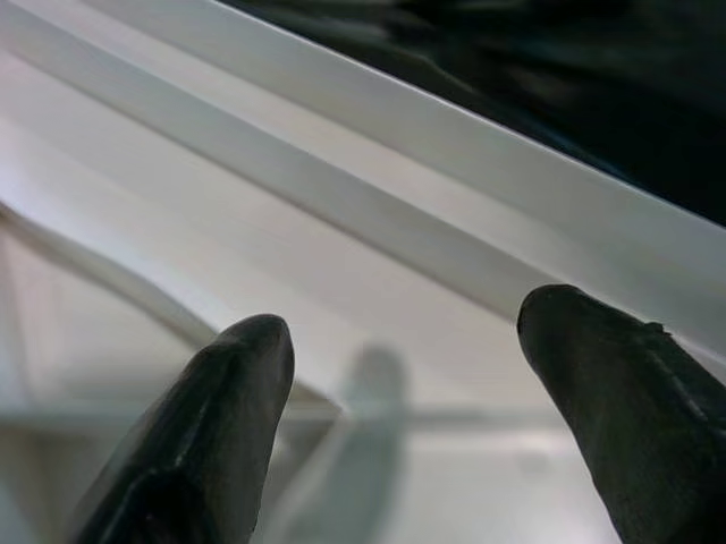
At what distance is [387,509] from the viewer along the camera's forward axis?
0.529ft

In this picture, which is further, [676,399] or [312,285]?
[312,285]

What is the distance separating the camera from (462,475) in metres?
0.166

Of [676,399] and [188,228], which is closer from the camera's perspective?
[676,399]

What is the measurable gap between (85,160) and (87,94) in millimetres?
40

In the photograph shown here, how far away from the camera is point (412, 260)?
19.7 centimetres

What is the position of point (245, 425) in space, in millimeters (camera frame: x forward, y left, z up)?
(72, 19, -24)

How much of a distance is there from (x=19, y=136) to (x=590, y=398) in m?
0.271

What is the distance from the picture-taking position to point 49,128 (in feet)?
0.748

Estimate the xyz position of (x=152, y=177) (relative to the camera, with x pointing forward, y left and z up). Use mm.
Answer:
(220, 104, 46)

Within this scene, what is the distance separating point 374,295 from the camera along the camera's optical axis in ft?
0.638

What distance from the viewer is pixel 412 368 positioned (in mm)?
182

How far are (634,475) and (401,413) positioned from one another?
0.116 metres

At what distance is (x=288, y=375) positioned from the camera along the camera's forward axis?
10.2cm

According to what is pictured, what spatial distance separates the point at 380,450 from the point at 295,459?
0.031m

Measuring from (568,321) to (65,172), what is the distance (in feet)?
0.772

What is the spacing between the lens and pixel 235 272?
0.201 meters

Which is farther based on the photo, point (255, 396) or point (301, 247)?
point (301, 247)

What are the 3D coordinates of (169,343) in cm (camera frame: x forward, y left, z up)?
(18.7, 8.1, -2.9)

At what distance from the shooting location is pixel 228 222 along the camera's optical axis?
211mm

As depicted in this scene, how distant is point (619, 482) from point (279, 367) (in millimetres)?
61
